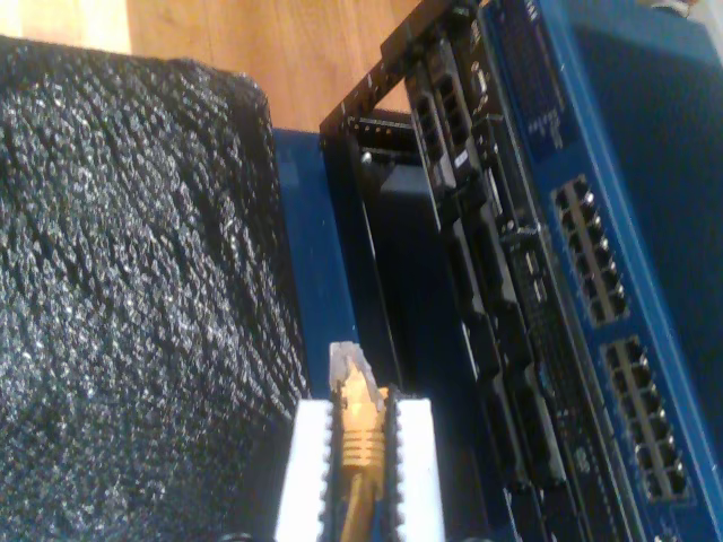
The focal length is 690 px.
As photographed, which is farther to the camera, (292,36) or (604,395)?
(292,36)

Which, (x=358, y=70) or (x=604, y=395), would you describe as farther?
(x=358, y=70)

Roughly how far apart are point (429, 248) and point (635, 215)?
26.2cm

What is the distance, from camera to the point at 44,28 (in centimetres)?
57.7

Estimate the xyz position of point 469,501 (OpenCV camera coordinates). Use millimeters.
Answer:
(80, 187, 555)

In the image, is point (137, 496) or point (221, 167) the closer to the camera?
point (137, 496)

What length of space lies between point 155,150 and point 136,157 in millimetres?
15

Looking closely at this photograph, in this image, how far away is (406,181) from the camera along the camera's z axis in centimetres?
66.9

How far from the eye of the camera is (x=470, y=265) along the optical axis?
0.467 metres

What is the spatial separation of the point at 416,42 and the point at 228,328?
24.1 cm

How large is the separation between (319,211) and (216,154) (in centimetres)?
12.4

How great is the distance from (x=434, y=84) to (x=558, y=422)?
0.244 m

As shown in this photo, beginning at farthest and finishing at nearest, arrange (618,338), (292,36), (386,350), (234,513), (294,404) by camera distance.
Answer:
1. (292,36)
2. (386,350)
3. (294,404)
4. (234,513)
5. (618,338)

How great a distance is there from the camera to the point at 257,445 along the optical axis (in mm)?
469

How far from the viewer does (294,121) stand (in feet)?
5.454

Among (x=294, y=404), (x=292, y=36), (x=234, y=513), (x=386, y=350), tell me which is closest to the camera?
(x=234, y=513)

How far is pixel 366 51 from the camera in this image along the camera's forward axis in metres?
1.888

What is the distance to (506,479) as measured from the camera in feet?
1.441

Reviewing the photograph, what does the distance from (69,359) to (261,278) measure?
142 millimetres

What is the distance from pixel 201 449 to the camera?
1.467 feet

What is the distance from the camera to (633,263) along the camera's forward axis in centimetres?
38.7

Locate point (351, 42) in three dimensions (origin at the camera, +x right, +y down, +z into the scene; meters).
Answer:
(-0.048, -0.611, 1.867)

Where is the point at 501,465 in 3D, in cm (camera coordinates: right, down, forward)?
(8.4, 12.7, 44.4)
